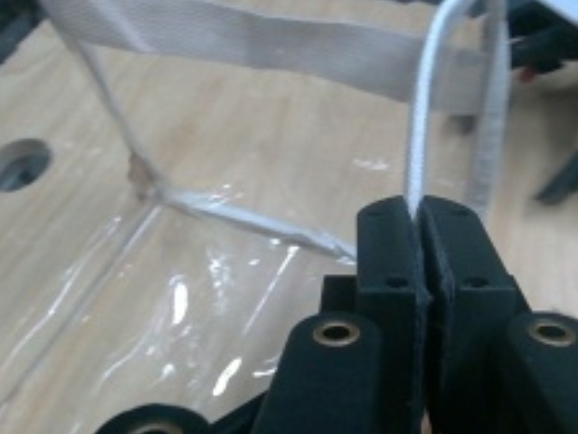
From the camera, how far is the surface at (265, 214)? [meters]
0.363 meters
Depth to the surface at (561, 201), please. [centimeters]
33.5 centimeters
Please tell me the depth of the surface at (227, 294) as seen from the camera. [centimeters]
33.4 centimeters
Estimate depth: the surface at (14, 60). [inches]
19.5 inches
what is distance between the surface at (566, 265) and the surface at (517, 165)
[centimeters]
8.0 centimeters
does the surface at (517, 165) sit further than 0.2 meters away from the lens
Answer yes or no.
Yes
